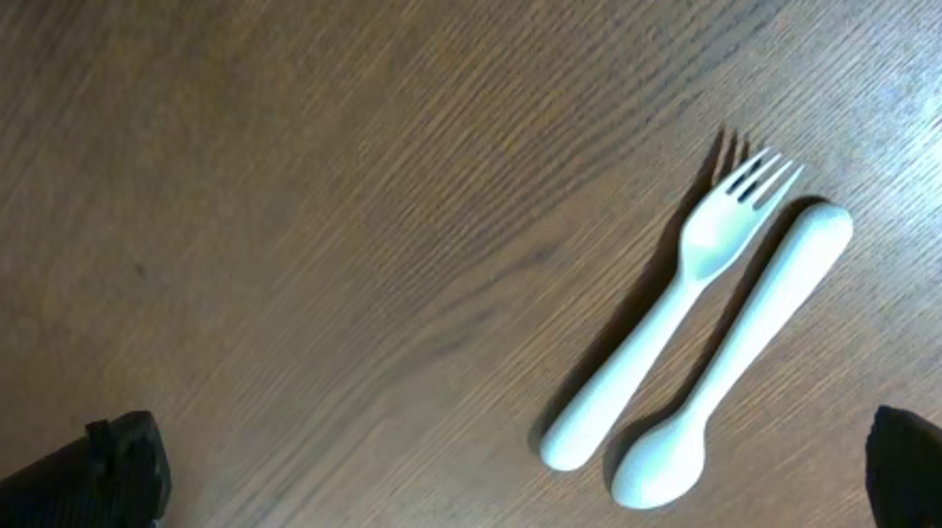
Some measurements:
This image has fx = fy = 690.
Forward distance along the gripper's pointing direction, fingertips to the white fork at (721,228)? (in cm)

15.6 cm from the fingertips.

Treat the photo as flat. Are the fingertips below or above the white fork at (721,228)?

In the photo, the fingertips are below the white fork at (721,228).

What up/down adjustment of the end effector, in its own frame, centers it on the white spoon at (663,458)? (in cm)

It's 15.0 cm down in the gripper's frame.

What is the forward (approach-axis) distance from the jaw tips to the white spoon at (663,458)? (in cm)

Looks like 14.7 cm.

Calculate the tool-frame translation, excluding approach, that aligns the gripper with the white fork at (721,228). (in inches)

Go 3.2 in right and 1.8 in down.

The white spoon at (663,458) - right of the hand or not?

yep

